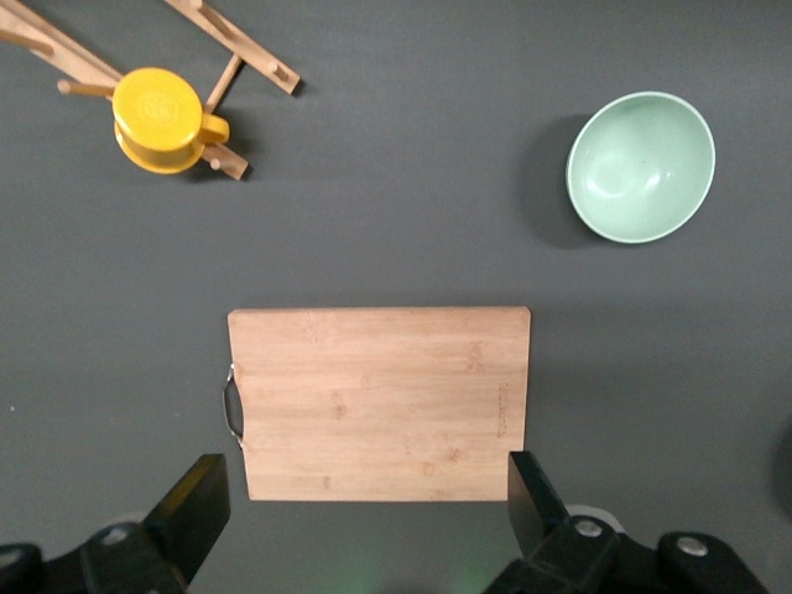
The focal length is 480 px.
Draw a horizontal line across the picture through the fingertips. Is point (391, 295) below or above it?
In the picture, point (391, 295) is above the fingertips.
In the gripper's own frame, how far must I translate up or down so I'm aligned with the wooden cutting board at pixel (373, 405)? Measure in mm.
It's 89 millimeters down.
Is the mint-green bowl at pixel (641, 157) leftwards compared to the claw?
no
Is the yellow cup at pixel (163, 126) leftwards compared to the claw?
yes
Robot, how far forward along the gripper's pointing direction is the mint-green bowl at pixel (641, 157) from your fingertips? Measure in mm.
Estimated 327 millimeters.
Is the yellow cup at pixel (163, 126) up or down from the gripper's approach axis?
The gripper should go up.
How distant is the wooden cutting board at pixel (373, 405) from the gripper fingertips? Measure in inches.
My estimate: 15.3 inches.
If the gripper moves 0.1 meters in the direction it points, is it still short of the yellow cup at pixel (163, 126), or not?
yes
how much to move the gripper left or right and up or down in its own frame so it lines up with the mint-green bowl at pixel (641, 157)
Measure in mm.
Go 250 millimeters right and 178 millimeters up.
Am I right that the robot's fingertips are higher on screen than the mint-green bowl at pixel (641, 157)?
No.
